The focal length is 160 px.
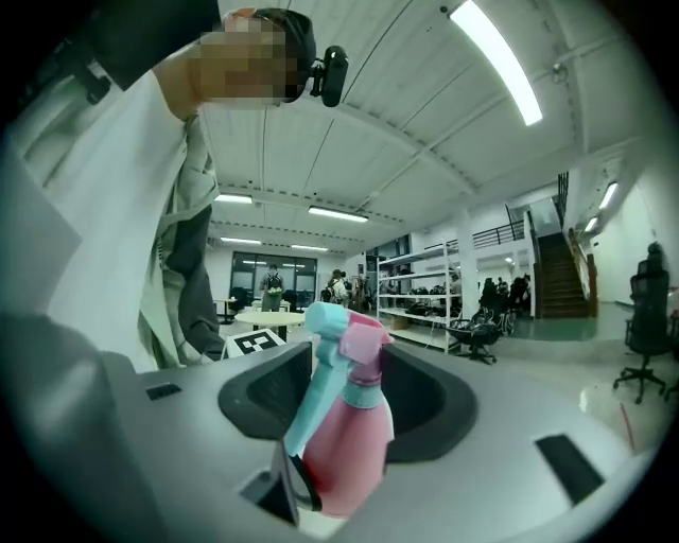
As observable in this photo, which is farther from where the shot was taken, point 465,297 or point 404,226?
point 404,226

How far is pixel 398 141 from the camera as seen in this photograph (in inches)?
58.33

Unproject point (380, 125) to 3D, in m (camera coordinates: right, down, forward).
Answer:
(0.393, -1.516, 1.352)

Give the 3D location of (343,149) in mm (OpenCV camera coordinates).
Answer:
(-1, -1517, 1770)

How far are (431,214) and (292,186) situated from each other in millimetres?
2817

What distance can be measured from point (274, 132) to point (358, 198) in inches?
72.08

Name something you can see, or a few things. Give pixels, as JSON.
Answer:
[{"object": "bottle", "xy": [345, 457]}, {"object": "trigger", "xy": [310, 399]}]

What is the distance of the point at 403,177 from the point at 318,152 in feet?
4.37

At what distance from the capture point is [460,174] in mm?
1975

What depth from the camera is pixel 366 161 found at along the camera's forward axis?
1975 mm

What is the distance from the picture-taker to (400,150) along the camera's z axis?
5.644ft

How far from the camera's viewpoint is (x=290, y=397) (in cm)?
6.6

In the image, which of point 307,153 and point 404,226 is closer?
point 307,153

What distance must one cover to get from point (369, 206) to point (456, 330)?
2.69 meters

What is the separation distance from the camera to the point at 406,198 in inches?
110.47

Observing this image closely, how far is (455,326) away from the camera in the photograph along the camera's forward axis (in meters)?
2.08

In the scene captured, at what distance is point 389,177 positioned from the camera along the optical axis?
7.457 ft
